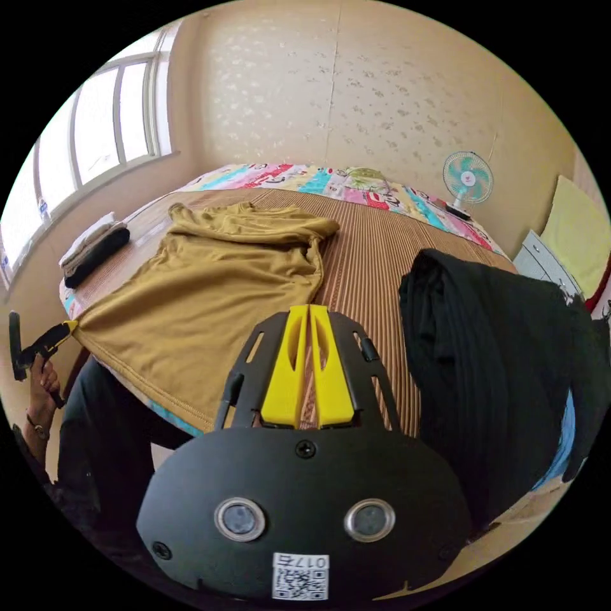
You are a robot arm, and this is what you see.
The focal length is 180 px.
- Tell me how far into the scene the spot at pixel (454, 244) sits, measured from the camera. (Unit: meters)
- 0.626 meters
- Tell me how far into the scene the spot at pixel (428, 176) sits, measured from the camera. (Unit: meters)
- 1.065 meters
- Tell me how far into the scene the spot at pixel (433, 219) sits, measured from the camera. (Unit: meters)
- 0.789 meters
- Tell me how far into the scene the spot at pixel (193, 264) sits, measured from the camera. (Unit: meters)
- 0.373 meters
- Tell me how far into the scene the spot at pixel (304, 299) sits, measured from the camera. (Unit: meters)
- 0.332 meters
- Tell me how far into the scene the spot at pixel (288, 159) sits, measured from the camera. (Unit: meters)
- 1.304 meters
